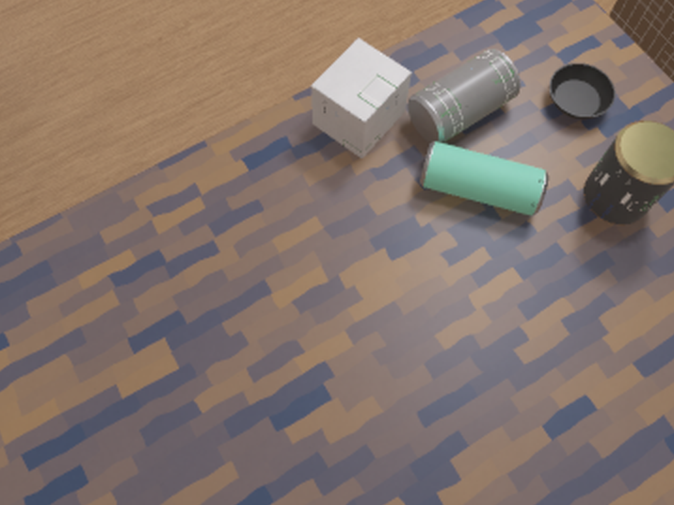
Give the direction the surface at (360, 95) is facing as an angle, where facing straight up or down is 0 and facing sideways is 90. 0°
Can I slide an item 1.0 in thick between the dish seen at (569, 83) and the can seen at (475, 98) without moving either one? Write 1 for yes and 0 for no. 1
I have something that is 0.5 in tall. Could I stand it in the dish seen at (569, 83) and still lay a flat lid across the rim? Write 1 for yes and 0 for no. 1
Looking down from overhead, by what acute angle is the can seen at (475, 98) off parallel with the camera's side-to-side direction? 35°
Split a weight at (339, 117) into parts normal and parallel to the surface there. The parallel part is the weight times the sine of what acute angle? 89°
